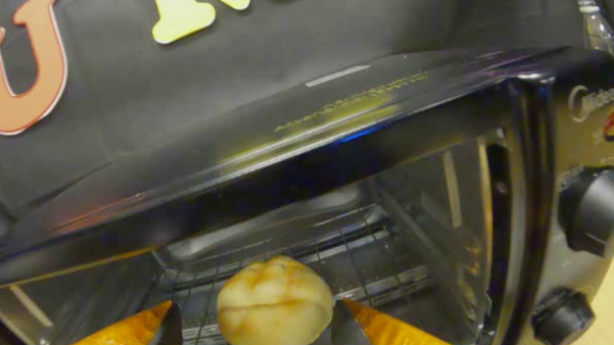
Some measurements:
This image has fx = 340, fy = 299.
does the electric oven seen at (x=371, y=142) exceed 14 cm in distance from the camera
No
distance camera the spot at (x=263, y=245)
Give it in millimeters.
330 mm
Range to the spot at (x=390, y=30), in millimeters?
497 mm
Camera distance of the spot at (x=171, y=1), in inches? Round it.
18 in
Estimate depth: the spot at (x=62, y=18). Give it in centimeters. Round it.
43 cm
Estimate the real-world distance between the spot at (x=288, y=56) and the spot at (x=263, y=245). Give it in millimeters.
340 mm
